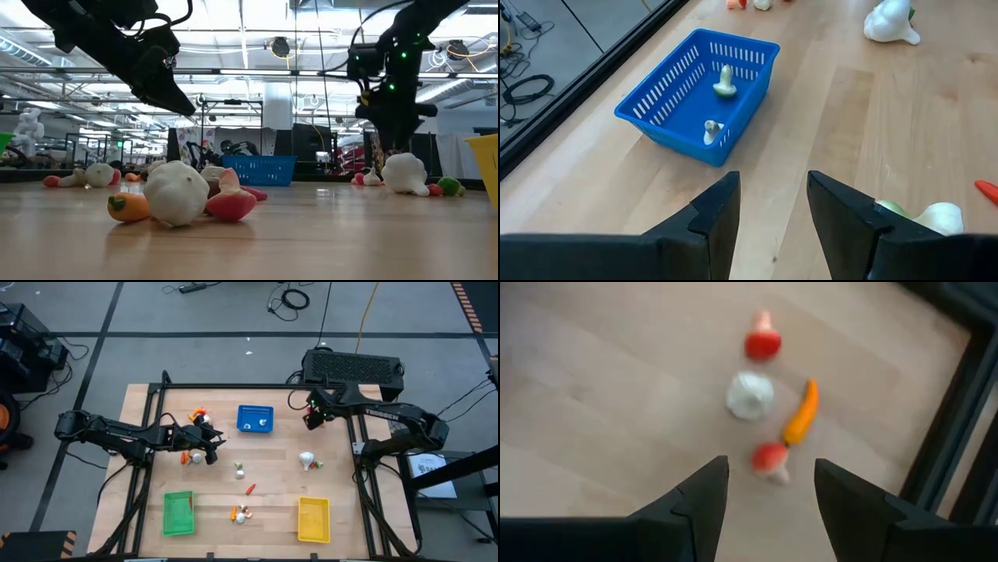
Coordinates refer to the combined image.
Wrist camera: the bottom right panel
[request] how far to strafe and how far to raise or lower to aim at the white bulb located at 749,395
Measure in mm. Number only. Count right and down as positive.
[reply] -12, -11
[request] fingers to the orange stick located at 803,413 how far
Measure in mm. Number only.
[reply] 92
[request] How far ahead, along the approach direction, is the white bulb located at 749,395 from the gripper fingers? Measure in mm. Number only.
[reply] 79
